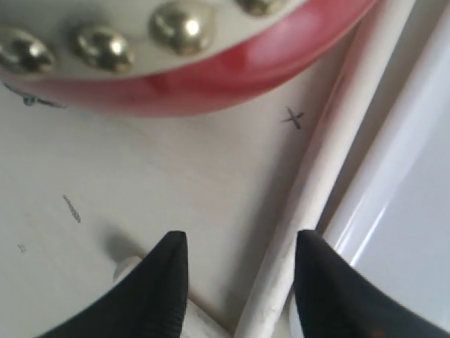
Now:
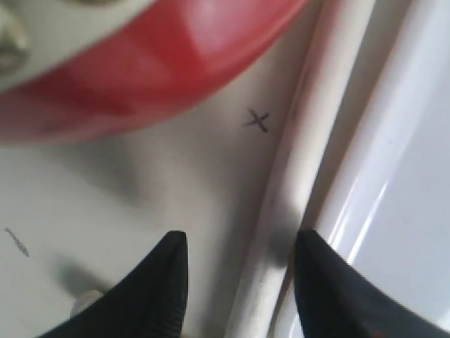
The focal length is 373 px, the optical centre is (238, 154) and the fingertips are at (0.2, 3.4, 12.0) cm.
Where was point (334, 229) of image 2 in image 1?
[347, 225]
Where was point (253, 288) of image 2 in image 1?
[277, 262]
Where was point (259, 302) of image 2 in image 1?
[281, 275]
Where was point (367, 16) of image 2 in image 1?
[397, 36]
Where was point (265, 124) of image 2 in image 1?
[300, 121]
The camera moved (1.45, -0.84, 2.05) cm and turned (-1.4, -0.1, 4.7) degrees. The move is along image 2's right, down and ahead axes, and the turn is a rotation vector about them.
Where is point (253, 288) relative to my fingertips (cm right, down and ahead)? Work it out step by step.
Match in image 1: (277, 262)
Lens distortion: small
Without the rotation = (277, 262) rotated by (1.4, 0.1, -4.7) degrees = (286, 249)
Shift in y = 249 − 288 = -39 px
Pixels from centre = 249 − 154 = 95 px
Depth = (focal length × move down − pixels from centre × move ahead) / shift = (373 × (-0.84) − 95 × 2.05) / (-39) = (-313.32 − 194.75) / (-39) = -508.07 / (-39) = 13.0 cm
Right of the camera = (x − centre x) × depth / focal length = (253 − 238) × 13.0 / 373 = 0.5 cm
Down from the camera = (y − centre y) × depth / focal length = (288 − 154) × 13.0 / 373 = 4.7 cm
From the fingertips = (right, down, depth) − fingertips = (0.5, 4.7, 13.0) − (0.2, 3.4, 12.0) = (0.3, 1.3, 1.0) cm
Between the fingers? maybe
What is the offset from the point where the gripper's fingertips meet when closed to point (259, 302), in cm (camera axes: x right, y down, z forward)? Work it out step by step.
Match in image 1: (281, 275)
Lens distortion: small
Without the rotation = (281, 275) rotated by (1.4, 0.1, -4.7) degrees = (291, 261)
Shift in y = 261 − 302 = -41 px
Pixels from centre = 261 − 154 = 107 px
Depth = (focal length × move down − pixels from centre × move ahead) / shift = (373 × (-0.84) − 107 × 2.05) / (-41) = (-313.32 − 219.35) / (-41) = -532.67 / (-41) = 13.0 cm
Right of the camera = (x − centre x) × depth / focal length = (259 − 238) × 13.0 / 373 = 0.7 cm
Down from the camera = (y − centre y) × depth / focal length = (302 − 154) × 13.0 / 373 = 5.2 cm
From the fingertips = (right, down, depth) − fingertips = (0.7, 5.2, 13.0) − (0.2, 3.4, 12.0) = (0.5, 1.8, 1.0) cm
Between the fingers? no
